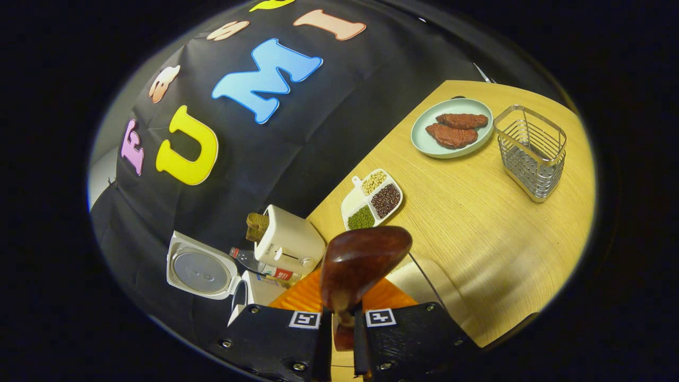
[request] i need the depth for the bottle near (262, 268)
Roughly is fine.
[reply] approx. 37 centimeters
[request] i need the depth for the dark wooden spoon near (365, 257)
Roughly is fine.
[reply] approx. 6 centimeters
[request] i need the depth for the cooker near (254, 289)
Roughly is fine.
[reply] approx. 29 centimeters
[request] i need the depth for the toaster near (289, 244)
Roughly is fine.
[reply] approx. 34 centimeters
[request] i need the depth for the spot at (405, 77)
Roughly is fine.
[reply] approx. 46 centimeters
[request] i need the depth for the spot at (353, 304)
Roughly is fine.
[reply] approx. 8 centimeters
